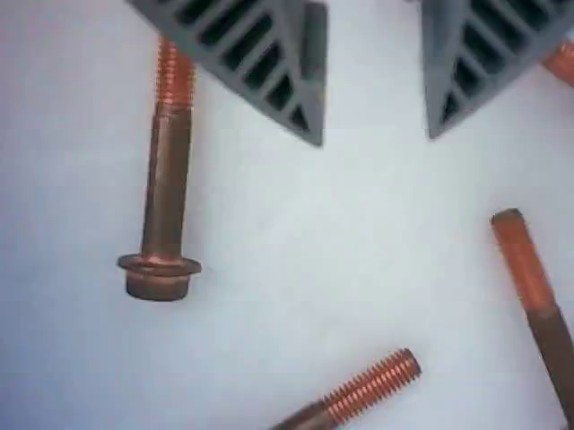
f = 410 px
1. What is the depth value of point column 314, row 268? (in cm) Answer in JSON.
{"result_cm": 23.3}
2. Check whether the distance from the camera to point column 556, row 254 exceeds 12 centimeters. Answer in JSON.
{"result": true}
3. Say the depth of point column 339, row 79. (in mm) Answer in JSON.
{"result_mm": 238}
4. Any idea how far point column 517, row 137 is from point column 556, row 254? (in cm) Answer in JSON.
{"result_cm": 6.8}
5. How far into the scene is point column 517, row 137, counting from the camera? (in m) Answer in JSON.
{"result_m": 0.230}
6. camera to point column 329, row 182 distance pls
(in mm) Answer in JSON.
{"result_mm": 236}
